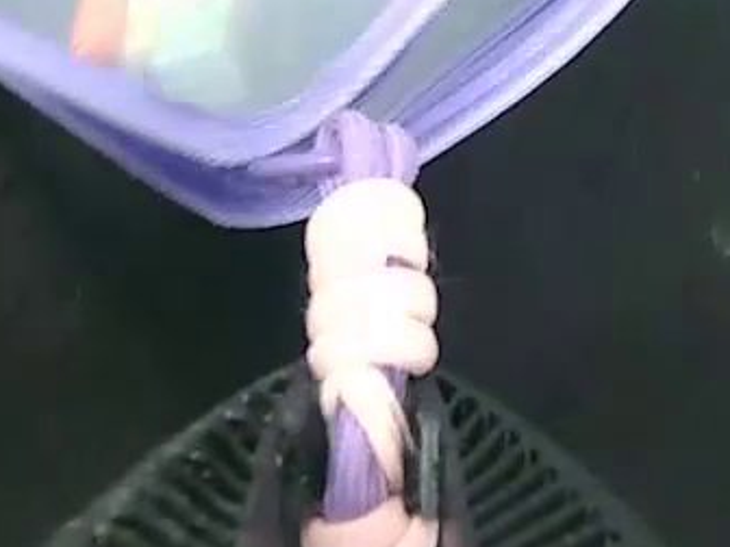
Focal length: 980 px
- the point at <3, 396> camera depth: 31.0 cm
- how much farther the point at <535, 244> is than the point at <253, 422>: 23.4 cm
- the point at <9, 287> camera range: 31.3 cm
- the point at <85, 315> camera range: 31.7 cm
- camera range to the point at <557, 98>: 35.8 cm
